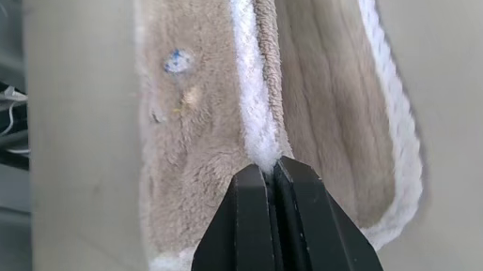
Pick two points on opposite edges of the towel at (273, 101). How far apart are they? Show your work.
Actual size ≈ 11.2 cm
Edges: (140, 105), (406, 99)
Apparent size = √((406 − 140)² + (105 − 99)²) = 266 px
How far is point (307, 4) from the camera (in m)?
0.167
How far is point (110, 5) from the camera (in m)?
0.186
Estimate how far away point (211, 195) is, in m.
0.128
